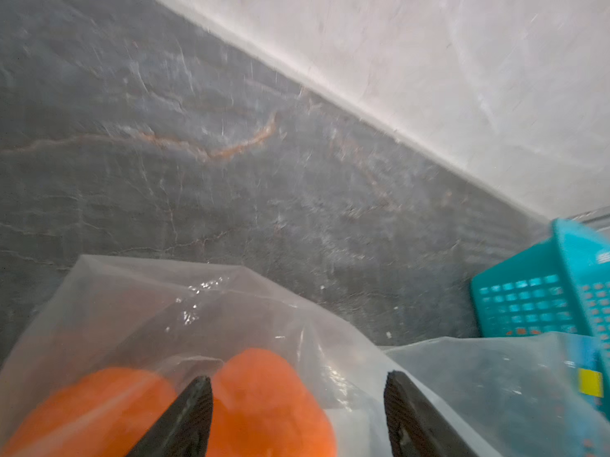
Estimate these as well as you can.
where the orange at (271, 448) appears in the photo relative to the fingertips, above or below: below
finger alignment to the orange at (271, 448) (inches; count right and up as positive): (-0.5, -1.8)
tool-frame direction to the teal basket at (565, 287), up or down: down
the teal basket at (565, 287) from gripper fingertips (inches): 11.2
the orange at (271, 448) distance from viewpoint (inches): 4.8
